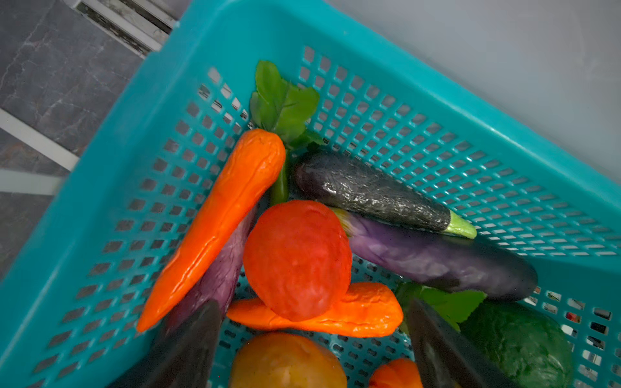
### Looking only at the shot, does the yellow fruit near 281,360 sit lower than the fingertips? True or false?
true

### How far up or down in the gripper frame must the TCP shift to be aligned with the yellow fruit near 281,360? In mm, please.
77 mm down

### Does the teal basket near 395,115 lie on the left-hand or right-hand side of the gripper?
right

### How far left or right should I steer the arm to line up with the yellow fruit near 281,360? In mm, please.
20 mm to the left

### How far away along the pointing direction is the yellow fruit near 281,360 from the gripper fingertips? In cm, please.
2.1 cm

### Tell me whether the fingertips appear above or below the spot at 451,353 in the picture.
above

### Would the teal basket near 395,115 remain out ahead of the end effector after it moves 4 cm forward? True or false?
true

